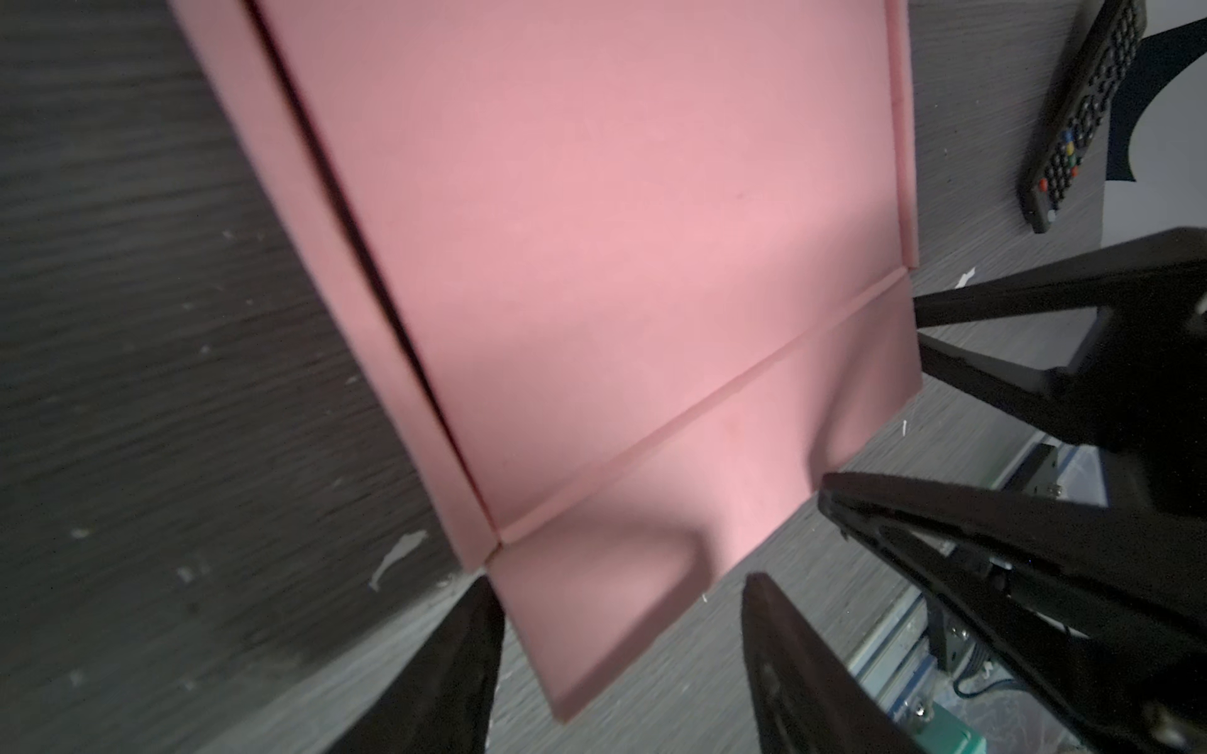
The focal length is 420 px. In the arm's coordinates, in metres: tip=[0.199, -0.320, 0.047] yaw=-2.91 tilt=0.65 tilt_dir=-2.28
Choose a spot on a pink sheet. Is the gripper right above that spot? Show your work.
Pink sheet: at (626, 179)
Spot straight below the gripper: (615, 603)
Offset right in the image ≈ -0.003 m
Offset up in the image ≈ 0.083 m
Image right, in the arm's axes = (cos(yaw), sin(yaw)) = (cos(-2.91), sin(-2.91)) = (-0.973, -0.230)
Image up, in the arm's axes = (-sin(yaw), cos(yaw)) = (0.230, -0.973)
Move = offset right * image right + offset up * image up = -0.003 * (-0.973, -0.230) + 0.083 * (0.230, -0.973) = (0.022, -0.080) m
Goal = tip + move = (0.199, -0.320) + (0.022, -0.080) = (0.221, -0.400) m
Length of the move = sqrt(0.022^2 + (-0.080)^2) = 0.083 m
Lined up (within 0.02 m)? 0.083 >= 0.02, so no
